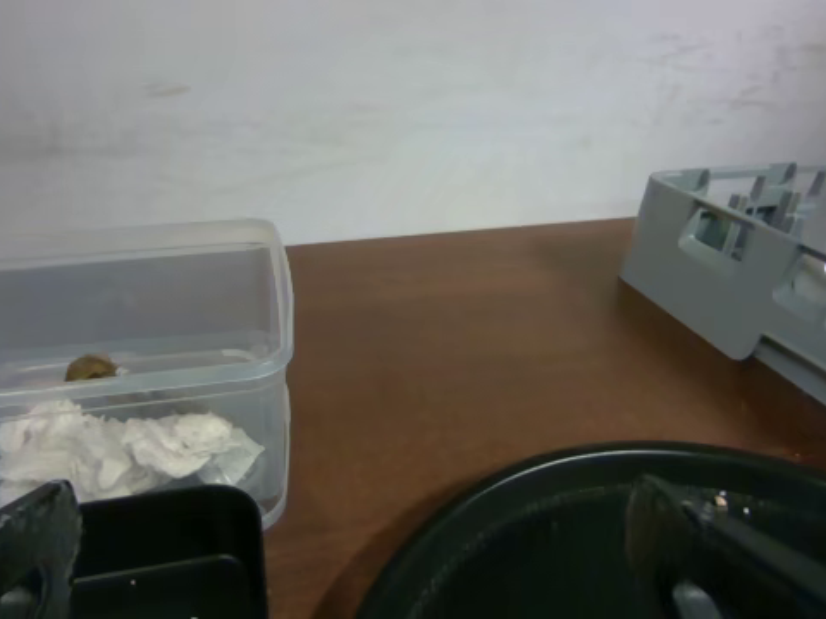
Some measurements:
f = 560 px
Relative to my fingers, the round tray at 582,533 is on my right.
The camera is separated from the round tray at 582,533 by 289 millimetres.
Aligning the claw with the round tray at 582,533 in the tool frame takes 118 millimetres right and 159 millimetres down.
